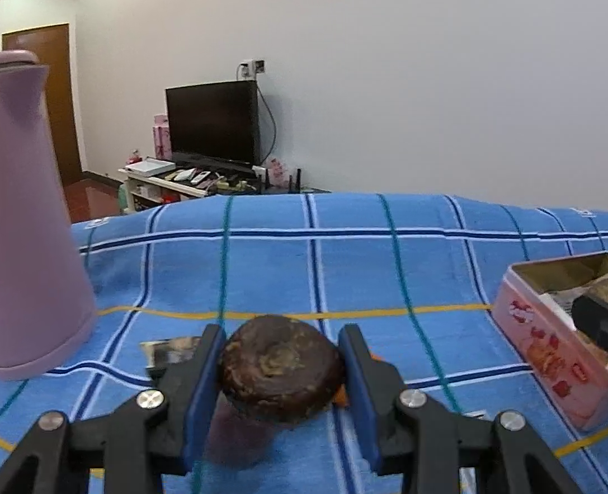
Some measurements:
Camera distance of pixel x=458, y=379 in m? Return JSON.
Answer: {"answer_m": 0.21}
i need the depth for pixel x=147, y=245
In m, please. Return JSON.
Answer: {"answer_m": 0.30}
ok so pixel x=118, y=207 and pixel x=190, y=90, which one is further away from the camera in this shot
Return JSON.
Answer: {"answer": "pixel x=118, y=207"}
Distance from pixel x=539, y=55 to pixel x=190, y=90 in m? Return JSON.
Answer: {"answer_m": 1.76}
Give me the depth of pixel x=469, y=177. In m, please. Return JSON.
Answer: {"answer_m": 1.21}
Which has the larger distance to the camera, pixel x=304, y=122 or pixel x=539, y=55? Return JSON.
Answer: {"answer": "pixel x=304, y=122"}
